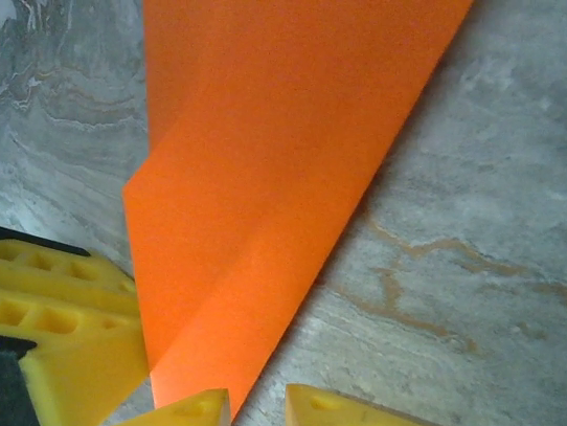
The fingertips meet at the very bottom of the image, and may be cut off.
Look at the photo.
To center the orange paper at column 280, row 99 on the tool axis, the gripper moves 0.5 cm to the right and 6.4 cm up.
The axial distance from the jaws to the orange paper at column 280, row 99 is 2.1 cm.
